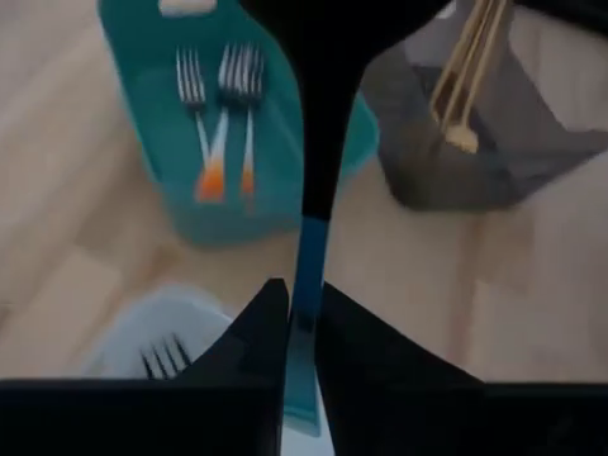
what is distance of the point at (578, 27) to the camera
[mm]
The point at (578, 27) sits about 567 mm away.
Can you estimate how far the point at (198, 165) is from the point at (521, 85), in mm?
Estimated: 291 mm.
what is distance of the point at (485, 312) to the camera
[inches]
About 12.2 in from the camera.
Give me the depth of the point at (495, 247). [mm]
343 mm, roughly.
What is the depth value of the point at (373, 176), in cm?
About 35.3 cm.
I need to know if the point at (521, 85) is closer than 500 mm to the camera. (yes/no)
Yes.
